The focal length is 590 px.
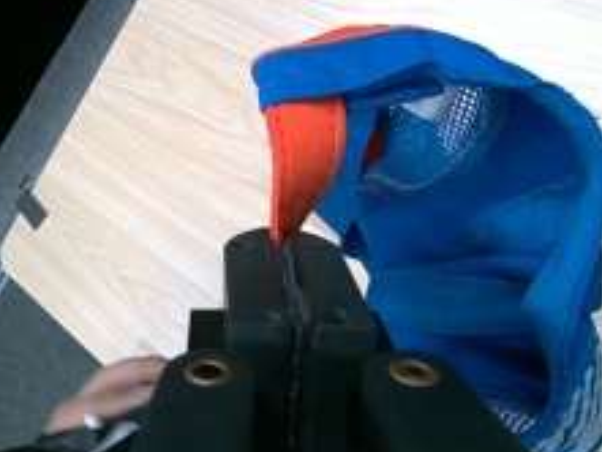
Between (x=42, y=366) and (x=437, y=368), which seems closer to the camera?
(x=437, y=368)

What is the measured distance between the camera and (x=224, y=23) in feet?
1.694

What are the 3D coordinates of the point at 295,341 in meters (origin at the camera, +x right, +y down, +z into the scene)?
(-0.001, 0.016, 0.082)

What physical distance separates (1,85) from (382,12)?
3.387 feet

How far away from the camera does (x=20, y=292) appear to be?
1434 millimetres

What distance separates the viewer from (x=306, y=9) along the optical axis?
1.595 ft

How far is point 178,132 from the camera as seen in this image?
0.511 m

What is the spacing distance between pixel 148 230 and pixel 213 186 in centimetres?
7.1

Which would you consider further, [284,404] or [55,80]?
[55,80]

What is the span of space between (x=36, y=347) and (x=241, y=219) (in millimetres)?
1123

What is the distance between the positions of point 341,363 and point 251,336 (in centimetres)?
1.2

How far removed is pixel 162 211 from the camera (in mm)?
501

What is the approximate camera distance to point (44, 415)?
52.02 inches

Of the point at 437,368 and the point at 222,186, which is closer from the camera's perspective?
the point at 437,368

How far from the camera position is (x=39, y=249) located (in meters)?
0.546

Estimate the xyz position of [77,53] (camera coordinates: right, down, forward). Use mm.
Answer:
(-486, -378, 1245)

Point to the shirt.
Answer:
(469,224)

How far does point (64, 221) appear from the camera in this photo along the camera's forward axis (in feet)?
1.775
